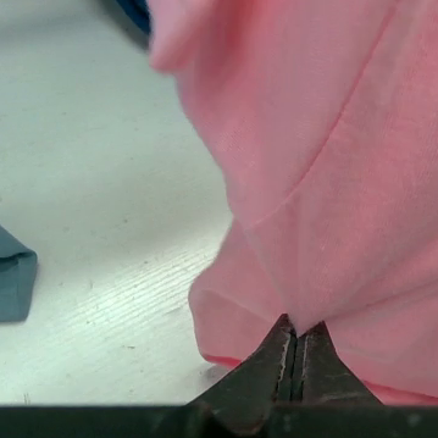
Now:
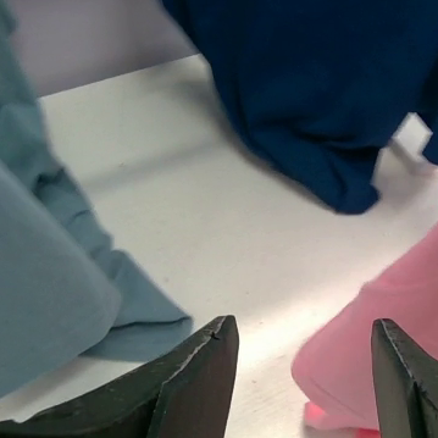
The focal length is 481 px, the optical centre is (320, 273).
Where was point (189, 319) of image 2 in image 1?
[30, 256]
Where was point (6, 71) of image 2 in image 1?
out of view
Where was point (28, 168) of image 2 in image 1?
out of view
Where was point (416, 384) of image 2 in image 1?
on the gripper
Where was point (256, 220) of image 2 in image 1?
[144, 121]
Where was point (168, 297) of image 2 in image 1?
[3, 223]
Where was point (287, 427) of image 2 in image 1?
hidden
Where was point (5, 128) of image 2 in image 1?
out of view
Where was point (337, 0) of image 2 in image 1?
out of view
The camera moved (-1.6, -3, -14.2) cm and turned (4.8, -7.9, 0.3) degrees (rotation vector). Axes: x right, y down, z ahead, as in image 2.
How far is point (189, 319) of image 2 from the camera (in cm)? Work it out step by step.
In image 1: (30, 256)
Lens distortion: small
Without the rotation = (30, 256) rotated by (-4.8, 7.9, -0.3) degrees = (114, 297)
Shift in x = 114 - 189 = -75 px
Pixels from centre = 114 - 320 = -206 px
Depth = (focal length * move right - pixels from centre * move ahead) / shift = (481 * (-1.6) - (-206) * (-14.2)) / (-75) = (-769.6 - 2925.2) / (-75) = -3694.8 / (-75) = 49.3 cm
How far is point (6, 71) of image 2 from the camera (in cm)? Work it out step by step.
In image 1: out of view, so can't triangulate
Estimated depth: about 52.3 cm
